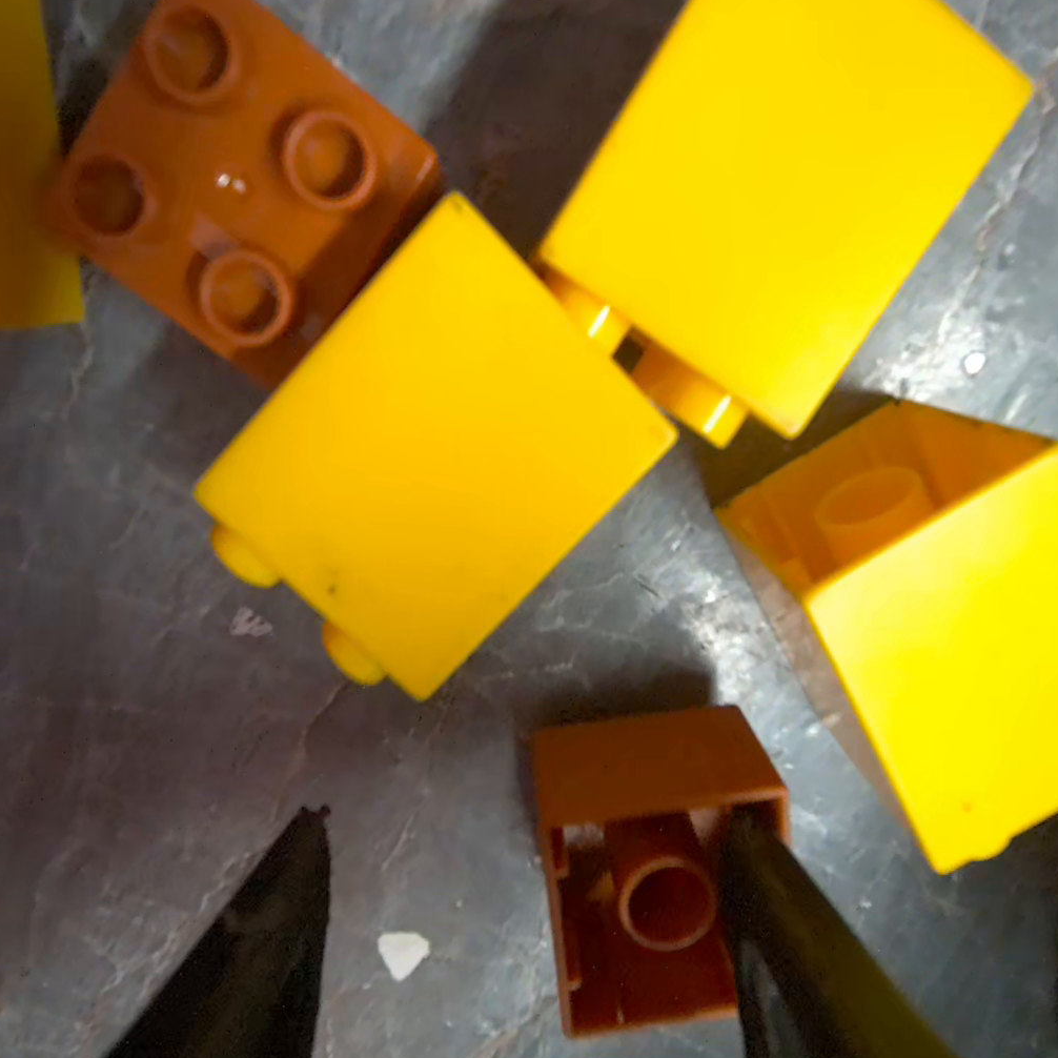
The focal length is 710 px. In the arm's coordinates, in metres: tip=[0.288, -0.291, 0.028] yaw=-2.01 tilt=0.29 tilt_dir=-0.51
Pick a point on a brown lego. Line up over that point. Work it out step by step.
Brown lego: pixel (642, 784)
Spot straight below the gripper: (516, 764)
Gap right in the picture: about 0.017 m
Gap up in the picture: about 0.006 m, ignoring height (the point only appears below the landing spot because of the viewpoint)
Picture right, in the arm's axes = (cos(yaw), sin(yaw)) = (cos(-2.01), sin(-2.01)) = (-0.425, -0.905)
Picture up, in the arm's axes = (-sin(yaw), cos(yaw)) = (0.905, -0.425)
Move = gap right * picture right + gap up * picture up = 0.017 * (-0.425, -0.905) + 0.006 * (0.905, -0.425) = (-0.002, -0.018) m
Target = tip + move = (0.288, -0.291) + (-0.002, -0.018) = (0.286, -0.309) m
Distance to move = sqrt((-0.002)^2 + (-0.018)^2) = 0.018 m
Lined up before the move (within 0.02 m)? 0.018 < 0.02, so yes
